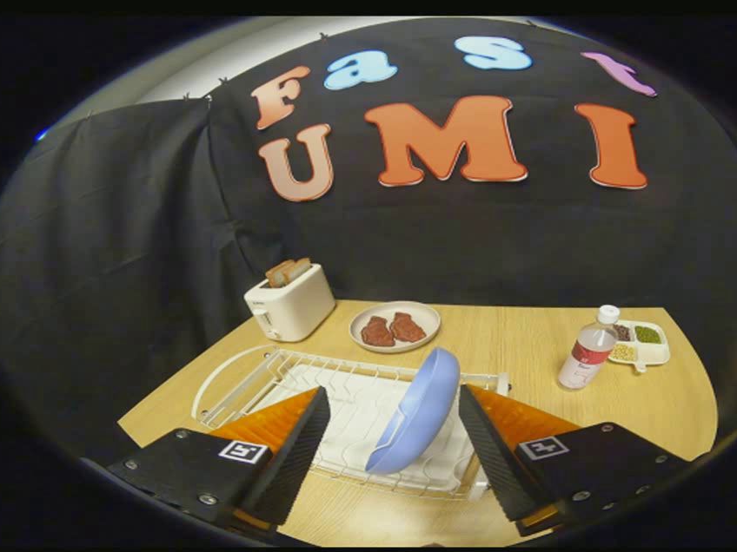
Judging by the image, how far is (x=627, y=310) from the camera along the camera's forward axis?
1.439 ft

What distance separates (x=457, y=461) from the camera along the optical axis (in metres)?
0.263

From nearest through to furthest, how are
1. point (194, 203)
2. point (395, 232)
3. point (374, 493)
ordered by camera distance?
point (374, 493) < point (395, 232) < point (194, 203)

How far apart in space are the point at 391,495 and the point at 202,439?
12.01 inches

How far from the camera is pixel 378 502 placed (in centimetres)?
23.7

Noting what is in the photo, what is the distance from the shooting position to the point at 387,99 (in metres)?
0.520

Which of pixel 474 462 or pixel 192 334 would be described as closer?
pixel 474 462

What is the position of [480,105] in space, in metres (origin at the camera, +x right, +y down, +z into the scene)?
(0.217, -0.405, 0.446)

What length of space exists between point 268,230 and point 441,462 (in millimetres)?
851

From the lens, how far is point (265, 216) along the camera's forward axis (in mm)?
852

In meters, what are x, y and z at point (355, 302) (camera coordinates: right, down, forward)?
(-0.035, 0.078, 0.731)

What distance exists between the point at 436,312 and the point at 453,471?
1.368ft

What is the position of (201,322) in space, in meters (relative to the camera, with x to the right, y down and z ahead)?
(-0.628, 0.187, 0.920)

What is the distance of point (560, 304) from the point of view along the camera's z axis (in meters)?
0.554

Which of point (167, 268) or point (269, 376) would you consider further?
point (167, 268)

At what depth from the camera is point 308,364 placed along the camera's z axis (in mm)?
519

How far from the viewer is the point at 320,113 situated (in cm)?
60.1

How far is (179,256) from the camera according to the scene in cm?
83.0

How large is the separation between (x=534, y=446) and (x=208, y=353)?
29.90 inches

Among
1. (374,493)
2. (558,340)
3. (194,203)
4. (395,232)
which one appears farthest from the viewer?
(194,203)

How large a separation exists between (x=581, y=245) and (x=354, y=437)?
0.607 metres

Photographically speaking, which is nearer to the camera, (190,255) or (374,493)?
(374,493)

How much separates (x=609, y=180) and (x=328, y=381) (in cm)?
71.9
